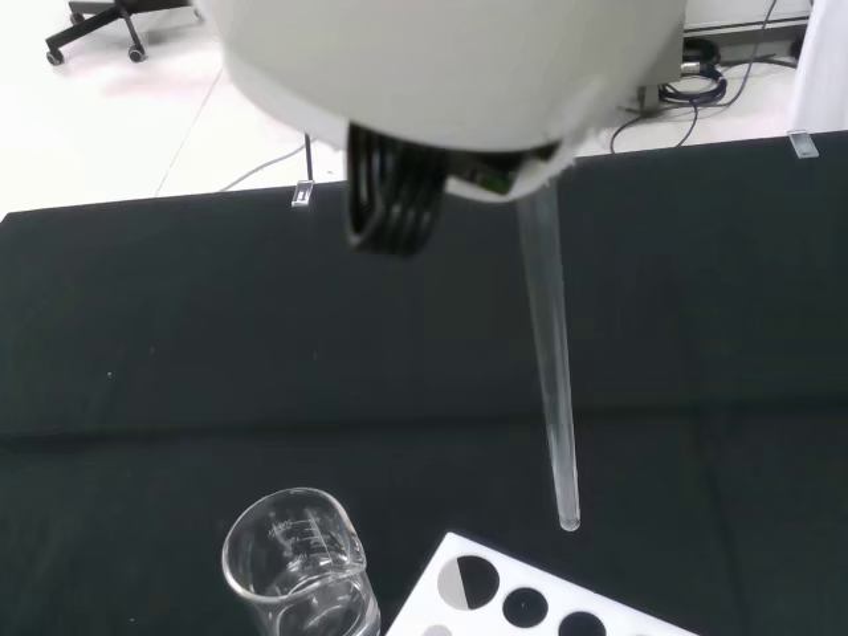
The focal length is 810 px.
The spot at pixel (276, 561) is 50mm above the tabletop.
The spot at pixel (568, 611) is 88mm above the tabletop.
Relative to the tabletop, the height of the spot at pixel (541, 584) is 87mm.
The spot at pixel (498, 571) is 86mm above the tabletop.
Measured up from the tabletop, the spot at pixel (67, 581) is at 0mm.
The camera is 453mm above the tabletop.
